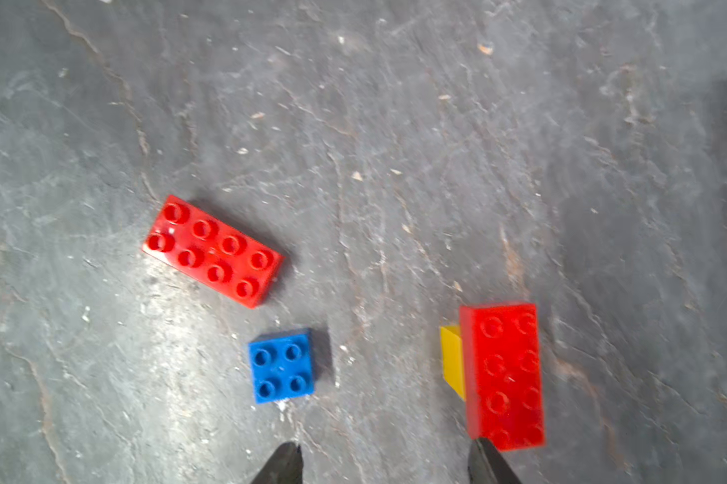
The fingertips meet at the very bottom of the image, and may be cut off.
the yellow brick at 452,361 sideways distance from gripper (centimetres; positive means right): 3.8
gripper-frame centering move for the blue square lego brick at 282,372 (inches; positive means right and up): (-2.2, -1.4)
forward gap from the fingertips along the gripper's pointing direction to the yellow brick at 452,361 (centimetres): 9.1
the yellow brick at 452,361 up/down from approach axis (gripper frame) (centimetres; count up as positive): -3.7
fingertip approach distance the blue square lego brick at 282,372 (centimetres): 8.0
